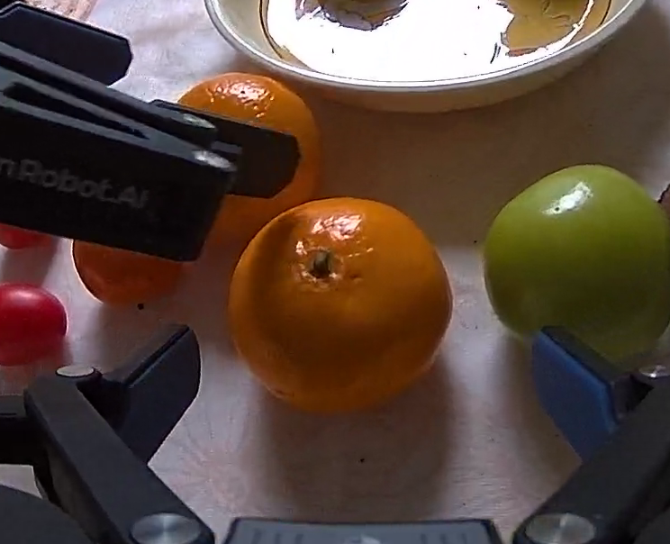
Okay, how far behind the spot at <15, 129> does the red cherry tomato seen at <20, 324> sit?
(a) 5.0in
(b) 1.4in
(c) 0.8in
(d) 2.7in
a
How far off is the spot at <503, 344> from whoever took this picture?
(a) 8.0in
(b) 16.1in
a
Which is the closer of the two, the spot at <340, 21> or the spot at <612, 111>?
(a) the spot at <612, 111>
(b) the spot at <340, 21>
a
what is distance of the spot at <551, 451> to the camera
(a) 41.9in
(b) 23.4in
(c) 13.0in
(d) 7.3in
d
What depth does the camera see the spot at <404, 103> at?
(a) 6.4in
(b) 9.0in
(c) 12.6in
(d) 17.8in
b
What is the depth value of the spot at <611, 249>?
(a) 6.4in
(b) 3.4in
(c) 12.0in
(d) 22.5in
a
